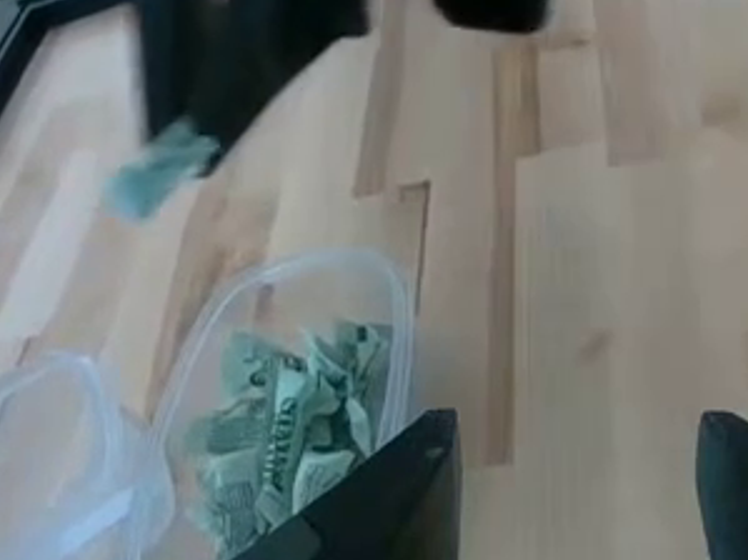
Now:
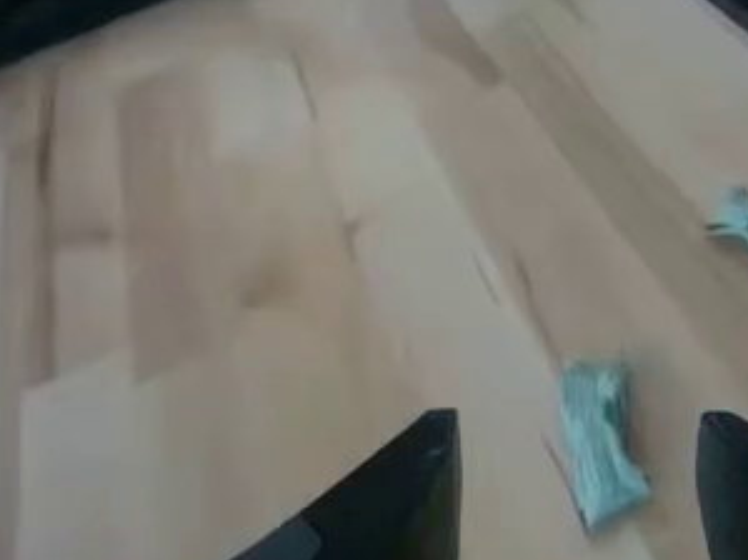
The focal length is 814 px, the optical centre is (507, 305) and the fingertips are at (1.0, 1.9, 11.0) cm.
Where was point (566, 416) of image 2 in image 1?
out of view
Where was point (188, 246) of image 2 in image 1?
[655, 63]
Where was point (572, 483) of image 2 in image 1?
out of view
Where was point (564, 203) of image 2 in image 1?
out of view
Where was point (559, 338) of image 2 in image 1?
out of view
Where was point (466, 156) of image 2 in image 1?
out of view
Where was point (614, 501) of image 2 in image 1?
out of view
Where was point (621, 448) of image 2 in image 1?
out of view
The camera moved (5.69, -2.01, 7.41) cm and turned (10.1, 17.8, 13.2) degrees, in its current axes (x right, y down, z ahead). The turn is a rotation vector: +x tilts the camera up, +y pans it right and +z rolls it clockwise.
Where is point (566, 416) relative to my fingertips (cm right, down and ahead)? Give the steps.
Same point in image 1: out of view, so can't triangulate
Estimated depth ~ 23.1 cm
Right of the camera = (x - centre x) * depth / focal length = (566 - 507) * 23.1 / 814 = 1.7 cm
Down from the camera = (y - centre y) * depth / focal length = (416 - 305) * 23.1 / 814 = 3.2 cm
Offset = (right, down, depth) - fingertips = (1.7, 3.2, 23.1) - (1.0, 1.9, 11.0) = (0.7, 1.3, 12.1) cm
If I closed now, would that point be between the fingertips? no
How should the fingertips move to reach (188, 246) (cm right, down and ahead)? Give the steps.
Same point in image 1: (655, 63)
Lens distortion: small
With the camera's turn undone = (655, 63) rotated by (-10.1, -17.8, -13.2) degrees = (360, 215)
Shift in x = 360 - 188 = 172 px
Pixels from centre = 360 - 507 = -147 px
Depth = (focal length * move right - pixels from centre * move ahead) / shift = (814 * 5.69 - (-147) * 7.41) / 172 = (4631.66 - (-1089.27)) / 172 = 5720.93 / 172 = 33.3 cm
Right of the camera = (x - centre x) * depth / focal length = (188 - 507) * 33.3 / 814 = -13.0 cm
Down from the camera = (y - centre y) * depth / focal length = (246 - 305) * 33.3 / 814 = -2.4 cm
Offset = (right, down, depth) - fingertips = (-13.0, -2.4, 33.3) - (1.0, 1.9, 11.0) = (-14.0, -4.3, 22.3) cm
If I closed now, would that point be between the fingertips? no
